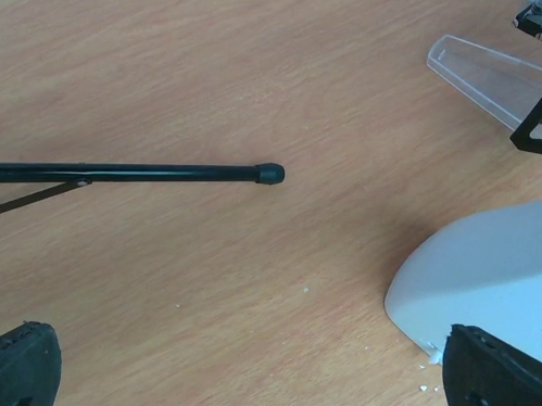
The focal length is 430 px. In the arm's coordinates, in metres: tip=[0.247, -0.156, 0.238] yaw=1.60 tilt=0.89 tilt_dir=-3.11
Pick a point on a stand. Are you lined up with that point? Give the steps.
Stand: at (74, 176)
Going straight down, the gripper lands at: (253, 380)
Gap right in the image ≈ -0.121 m
Gap up in the image ≈ 0.124 m
Image right, in the arm's axes = (cos(yaw), sin(yaw)) = (cos(1.60), sin(1.60)) = (-0.029, 1.000)
Image up, in the arm's axes = (-sin(yaw), cos(yaw)) = (-1.000, -0.029)
Move = gap right × image right + gap up × image up = -0.121 × (-0.029, 1.000) + 0.124 × (-1.000, -0.029) = (-0.120, -0.125) m
Goal = tip + move = (0.247, -0.156) + (-0.120, -0.125) = (0.127, -0.281) m
Length of the move = √((-0.120)² + (-0.125)²) = 0.173 m
Lined up (within 0.02 m)? 0.173 ≥ 0.02, so no
